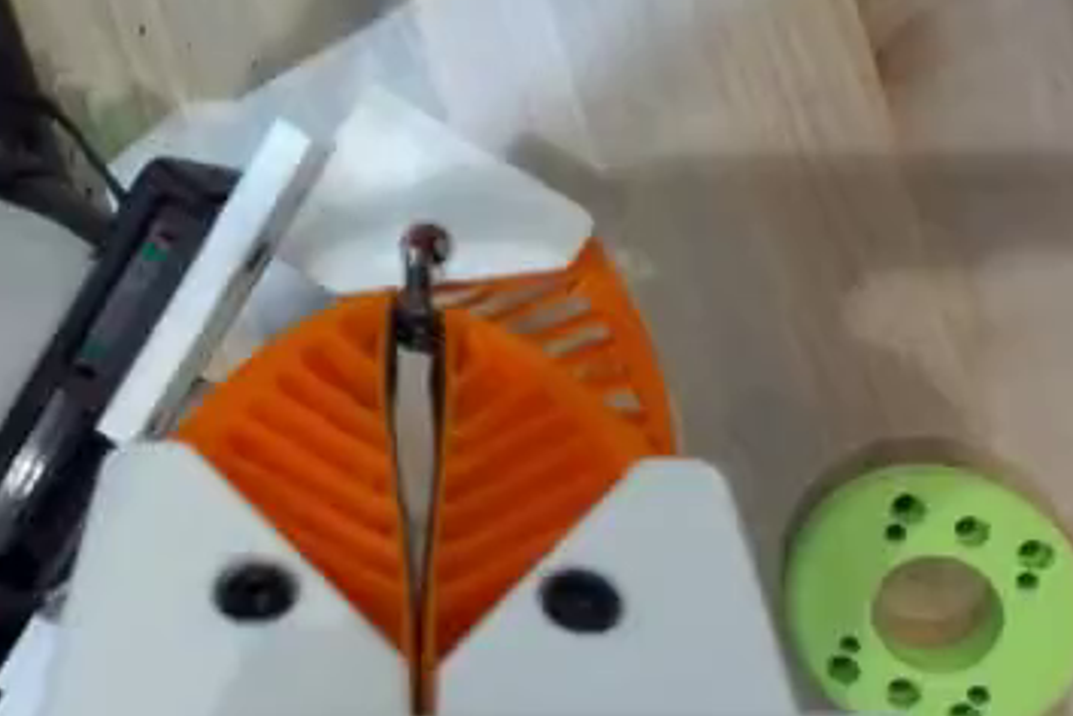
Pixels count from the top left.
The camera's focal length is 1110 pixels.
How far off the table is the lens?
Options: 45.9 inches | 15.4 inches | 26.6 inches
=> 15.4 inches
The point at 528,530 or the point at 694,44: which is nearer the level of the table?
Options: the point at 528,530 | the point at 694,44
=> the point at 694,44
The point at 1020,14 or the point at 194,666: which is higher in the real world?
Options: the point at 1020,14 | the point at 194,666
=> the point at 194,666
